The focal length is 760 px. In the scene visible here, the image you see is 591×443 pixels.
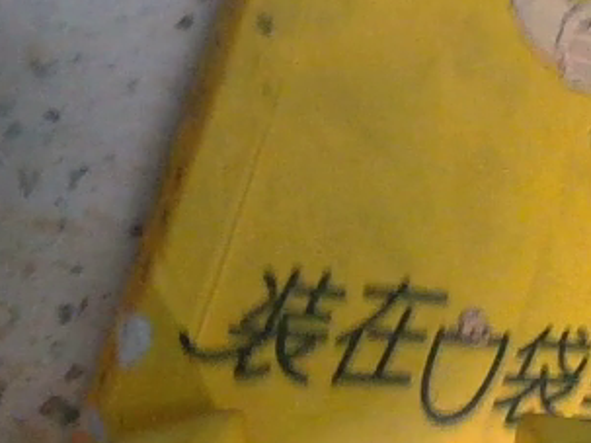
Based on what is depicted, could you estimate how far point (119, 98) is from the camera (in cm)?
9.9

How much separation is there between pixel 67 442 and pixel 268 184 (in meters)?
0.042

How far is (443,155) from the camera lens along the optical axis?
0.103 m

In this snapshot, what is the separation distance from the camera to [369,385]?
0.342 feet

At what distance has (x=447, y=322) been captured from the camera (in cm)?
10.7

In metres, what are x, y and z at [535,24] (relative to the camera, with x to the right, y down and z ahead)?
(0.035, -0.028, 0.105)

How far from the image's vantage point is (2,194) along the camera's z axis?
95mm

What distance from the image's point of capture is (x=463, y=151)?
104 mm

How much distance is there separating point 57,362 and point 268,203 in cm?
3.3

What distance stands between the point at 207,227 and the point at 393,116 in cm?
2.8

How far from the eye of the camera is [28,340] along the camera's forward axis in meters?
0.099

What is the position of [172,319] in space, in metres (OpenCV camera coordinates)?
(-0.015, 0.012, 0.095)

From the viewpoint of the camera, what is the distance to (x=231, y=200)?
9.5 centimetres

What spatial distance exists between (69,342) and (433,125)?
0.181 feet

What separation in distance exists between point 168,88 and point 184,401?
4.0 cm

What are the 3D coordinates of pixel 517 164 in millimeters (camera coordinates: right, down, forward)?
(32, -8, 107)

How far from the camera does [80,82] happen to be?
0.097 metres

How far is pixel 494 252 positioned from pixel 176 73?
51 mm
